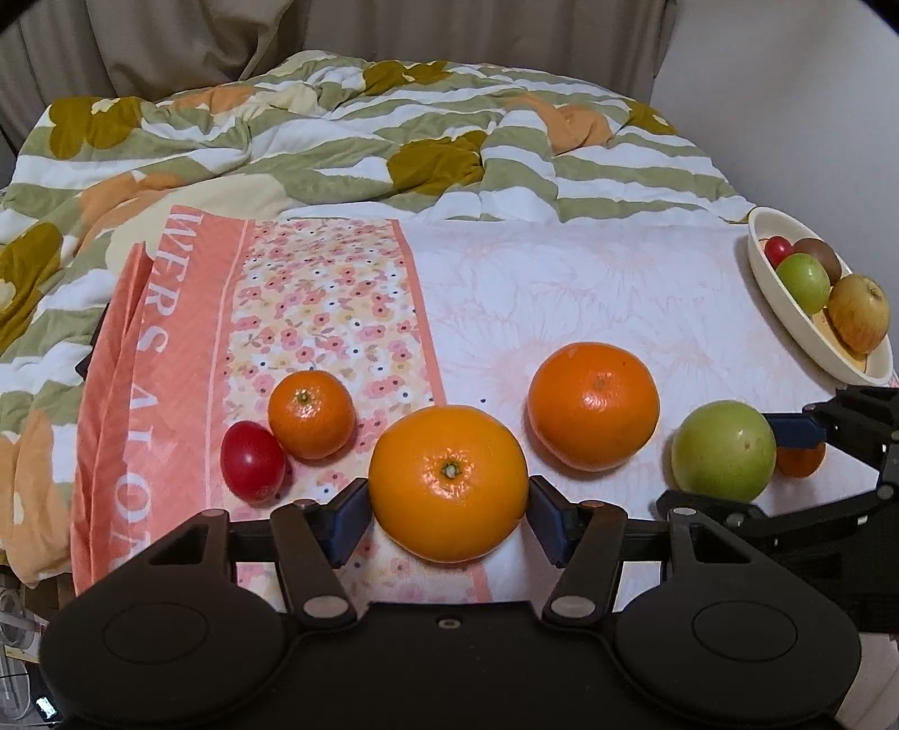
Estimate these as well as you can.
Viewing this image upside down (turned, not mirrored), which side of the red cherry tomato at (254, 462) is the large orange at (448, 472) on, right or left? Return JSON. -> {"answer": "left"}
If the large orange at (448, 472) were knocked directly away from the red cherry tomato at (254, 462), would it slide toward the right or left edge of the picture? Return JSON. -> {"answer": "right"}
